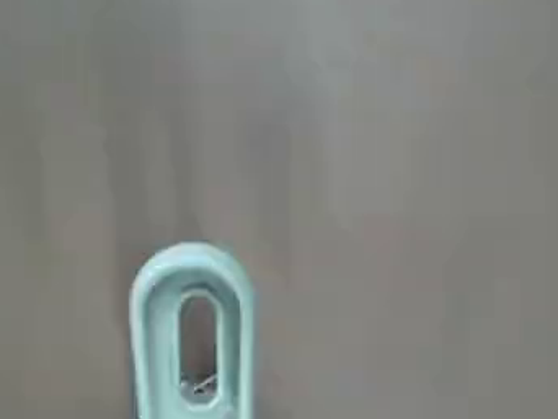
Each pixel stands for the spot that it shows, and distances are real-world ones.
What's the as-the-crow-flies distance from the spot at pixel (x=229, y=233) to the spot at pixel (x=35, y=413)? A rough figure will do. Write numbers in words.

ten centimetres

Where along the depth axis is the spot at pixel (x=35, y=413), counting from the camera? A rough figure will do. Write numbers in words.

twenty-four centimetres

Please tell me the depth of the spot at pixel (x=511, y=176) as seen from the camera. A rough figure will do. Write numbers in words.

twenty-five centimetres

Checking: how far is the spot at pixel (x=506, y=364) from the spot at pixel (x=5, y=43)? A rough figure will do. Write numbers in words.

twenty-three centimetres

Give the 3D distance separating the spot at pixel (x=10, y=180) and the spot at pixel (x=511, y=176). A rough figure will do. Write numbers in words.

nineteen centimetres

Are the camera and the spot at pixel (x=10, y=180) less than 48 centimetres apart? Yes or no?

yes

Tell me the distance from the camera to the spot at pixel (x=5, y=43). A rough figure will do. Write numbers in words.

twenty-four centimetres

So how far away from us is the spot at pixel (x=229, y=233) in this picture? A rough figure will do. Write numbers in words.

twenty-five centimetres

